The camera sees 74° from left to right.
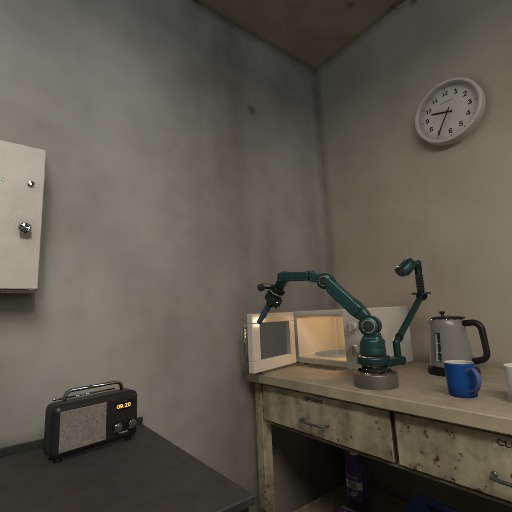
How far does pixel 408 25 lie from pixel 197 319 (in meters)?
1.902

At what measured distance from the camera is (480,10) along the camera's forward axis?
155.1cm

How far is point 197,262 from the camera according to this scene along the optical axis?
1565mm

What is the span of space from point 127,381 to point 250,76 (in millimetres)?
1735

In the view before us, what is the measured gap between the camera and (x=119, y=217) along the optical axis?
1379mm

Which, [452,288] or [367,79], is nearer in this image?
[452,288]

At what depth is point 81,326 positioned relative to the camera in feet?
4.039

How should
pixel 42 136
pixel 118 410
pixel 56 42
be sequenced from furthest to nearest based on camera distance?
1. pixel 56 42
2. pixel 42 136
3. pixel 118 410

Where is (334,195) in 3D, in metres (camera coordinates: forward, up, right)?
(2.156, 0.385, 0.500)

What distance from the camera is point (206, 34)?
1823 millimetres

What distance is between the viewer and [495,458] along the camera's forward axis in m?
0.824

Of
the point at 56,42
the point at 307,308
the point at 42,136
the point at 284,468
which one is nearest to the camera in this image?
the point at 42,136

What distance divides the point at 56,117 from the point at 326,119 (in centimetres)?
160.7

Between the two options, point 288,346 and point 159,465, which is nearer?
point 159,465

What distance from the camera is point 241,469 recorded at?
1530 mm

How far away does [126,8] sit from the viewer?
5.098 feet

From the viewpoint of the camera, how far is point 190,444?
1406 mm

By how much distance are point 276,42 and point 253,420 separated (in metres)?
2.169

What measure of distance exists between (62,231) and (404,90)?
1.804m

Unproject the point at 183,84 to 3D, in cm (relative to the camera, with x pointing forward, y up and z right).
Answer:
(167.9, 85.0, -35.9)

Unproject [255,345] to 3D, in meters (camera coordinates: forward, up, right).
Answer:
(1.482, -0.392, -0.002)

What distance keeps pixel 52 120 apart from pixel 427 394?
1617 millimetres

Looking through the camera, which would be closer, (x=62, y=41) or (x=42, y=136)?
(x=42, y=136)
